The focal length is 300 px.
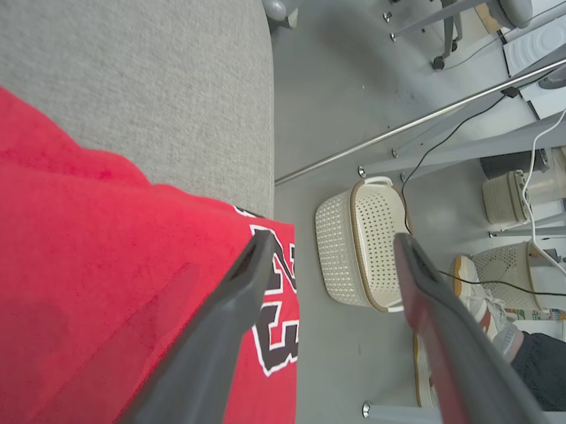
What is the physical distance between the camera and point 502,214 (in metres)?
1.72

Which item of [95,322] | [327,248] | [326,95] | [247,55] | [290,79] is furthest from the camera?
[326,95]

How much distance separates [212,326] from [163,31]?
0.665 ft

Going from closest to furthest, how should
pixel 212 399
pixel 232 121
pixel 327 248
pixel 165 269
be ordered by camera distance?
1. pixel 212 399
2. pixel 165 269
3. pixel 232 121
4. pixel 327 248

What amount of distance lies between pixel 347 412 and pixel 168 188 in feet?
2.69

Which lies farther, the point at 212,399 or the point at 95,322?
the point at 95,322

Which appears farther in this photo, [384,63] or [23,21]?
[384,63]

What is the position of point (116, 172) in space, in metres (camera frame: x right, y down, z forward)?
(-0.079, -0.019, 0.155)

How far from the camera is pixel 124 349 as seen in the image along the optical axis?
145 millimetres

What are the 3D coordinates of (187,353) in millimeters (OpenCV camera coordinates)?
(-20, 30, 68)

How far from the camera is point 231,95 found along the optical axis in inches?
9.38

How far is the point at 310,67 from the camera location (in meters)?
1.00

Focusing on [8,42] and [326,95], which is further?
[326,95]

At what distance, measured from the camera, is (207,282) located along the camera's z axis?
0.18 metres

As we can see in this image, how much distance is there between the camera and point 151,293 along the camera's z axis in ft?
0.52

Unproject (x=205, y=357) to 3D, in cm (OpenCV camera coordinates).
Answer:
(-1.7, 3.2, 6.8)

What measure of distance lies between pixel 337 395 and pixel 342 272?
314 mm

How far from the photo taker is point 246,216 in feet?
0.69

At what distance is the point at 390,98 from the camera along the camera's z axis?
4.190 ft

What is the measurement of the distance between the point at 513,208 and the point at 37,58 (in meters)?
2.13

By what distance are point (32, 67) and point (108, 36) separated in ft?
0.15

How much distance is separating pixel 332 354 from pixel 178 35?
2.535ft

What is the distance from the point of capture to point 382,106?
121.9cm
